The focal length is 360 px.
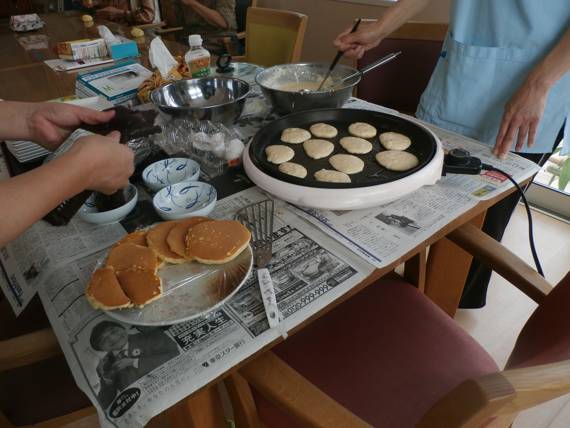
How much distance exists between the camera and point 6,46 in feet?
8.54

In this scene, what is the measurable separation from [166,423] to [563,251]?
2.05 meters

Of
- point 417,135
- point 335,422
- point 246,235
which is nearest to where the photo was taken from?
point 335,422

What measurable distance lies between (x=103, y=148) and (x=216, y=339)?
0.41m

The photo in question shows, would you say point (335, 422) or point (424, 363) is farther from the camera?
point (424, 363)

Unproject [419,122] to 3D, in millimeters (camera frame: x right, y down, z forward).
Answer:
(467, -317, 1232)

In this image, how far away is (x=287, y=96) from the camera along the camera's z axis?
1.13 metres

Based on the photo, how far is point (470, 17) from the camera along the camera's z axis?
114 cm

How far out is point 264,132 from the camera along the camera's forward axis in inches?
39.9

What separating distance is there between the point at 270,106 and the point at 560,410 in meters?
1.50

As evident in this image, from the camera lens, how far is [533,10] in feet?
3.28

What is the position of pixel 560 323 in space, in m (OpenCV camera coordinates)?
(0.44, 0.17, 0.57)

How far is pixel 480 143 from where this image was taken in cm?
110

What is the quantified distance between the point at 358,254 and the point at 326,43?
3207 mm

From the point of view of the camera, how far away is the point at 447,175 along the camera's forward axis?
96cm

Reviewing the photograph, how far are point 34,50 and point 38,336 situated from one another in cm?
254

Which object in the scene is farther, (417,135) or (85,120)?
(417,135)

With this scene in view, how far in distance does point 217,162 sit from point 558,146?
3.69 ft

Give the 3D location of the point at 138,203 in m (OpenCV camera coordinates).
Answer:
(-0.36, -0.03, 0.88)

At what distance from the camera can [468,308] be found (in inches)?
63.0

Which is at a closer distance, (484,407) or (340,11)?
(484,407)

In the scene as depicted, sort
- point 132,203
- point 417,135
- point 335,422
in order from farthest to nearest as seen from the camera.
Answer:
point 417,135 → point 132,203 → point 335,422

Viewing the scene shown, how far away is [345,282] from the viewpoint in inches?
26.1
